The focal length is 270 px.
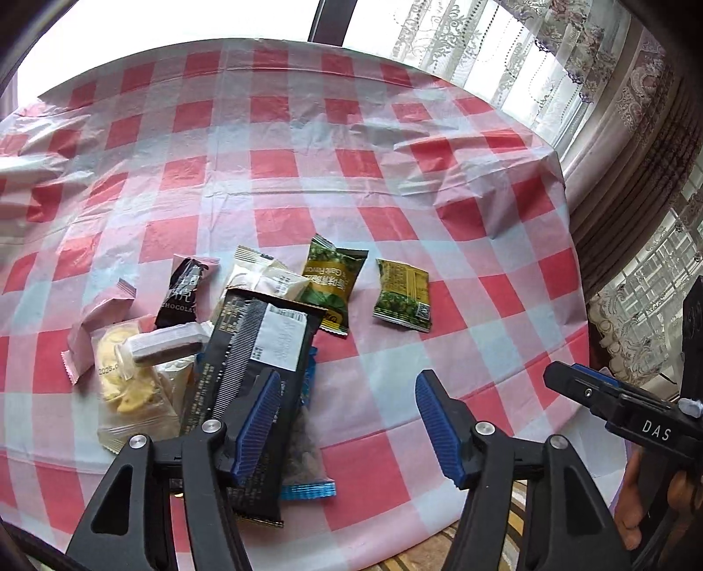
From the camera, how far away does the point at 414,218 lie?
30.8 centimetres

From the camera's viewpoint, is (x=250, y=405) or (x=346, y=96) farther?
(x=346, y=96)

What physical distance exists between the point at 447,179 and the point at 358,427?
32.4cm

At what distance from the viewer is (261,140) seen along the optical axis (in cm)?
29.6

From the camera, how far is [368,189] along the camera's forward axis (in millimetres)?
312

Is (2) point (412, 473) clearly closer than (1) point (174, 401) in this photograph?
No

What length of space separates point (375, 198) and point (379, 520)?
31.8cm

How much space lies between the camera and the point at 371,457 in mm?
154

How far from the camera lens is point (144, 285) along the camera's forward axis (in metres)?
0.17

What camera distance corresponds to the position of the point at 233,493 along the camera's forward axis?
0.10 metres

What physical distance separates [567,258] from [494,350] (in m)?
0.18

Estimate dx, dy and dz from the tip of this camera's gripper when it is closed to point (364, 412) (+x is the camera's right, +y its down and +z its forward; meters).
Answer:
(0.012, 0.038, 0.040)

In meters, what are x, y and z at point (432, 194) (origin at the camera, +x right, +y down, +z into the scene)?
(0.115, -0.146, 0.330)

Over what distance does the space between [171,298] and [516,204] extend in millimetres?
386

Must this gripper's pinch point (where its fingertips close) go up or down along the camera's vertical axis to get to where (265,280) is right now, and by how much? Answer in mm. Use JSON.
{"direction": "up", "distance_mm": 51}

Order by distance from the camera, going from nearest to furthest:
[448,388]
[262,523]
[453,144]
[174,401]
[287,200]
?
[262,523]
[174,401]
[448,388]
[287,200]
[453,144]

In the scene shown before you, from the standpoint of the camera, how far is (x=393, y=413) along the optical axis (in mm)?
175

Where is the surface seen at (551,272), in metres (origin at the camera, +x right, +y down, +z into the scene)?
(0.270, -0.042, 0.282)

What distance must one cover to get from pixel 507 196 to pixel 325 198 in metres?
0.23

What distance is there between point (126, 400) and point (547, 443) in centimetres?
18.7

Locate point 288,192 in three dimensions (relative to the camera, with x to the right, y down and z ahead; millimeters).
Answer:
(-63, -121, 274)

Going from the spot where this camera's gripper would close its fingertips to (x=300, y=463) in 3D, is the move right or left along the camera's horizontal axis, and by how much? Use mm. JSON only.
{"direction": "left", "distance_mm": 25}

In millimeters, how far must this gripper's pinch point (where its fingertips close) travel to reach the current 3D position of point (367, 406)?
57

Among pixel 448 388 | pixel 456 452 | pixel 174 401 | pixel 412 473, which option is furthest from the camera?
pixel 448 388

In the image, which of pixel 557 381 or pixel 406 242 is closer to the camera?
pixel 557 381

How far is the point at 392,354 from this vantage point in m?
0.20

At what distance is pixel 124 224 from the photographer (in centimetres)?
19.8
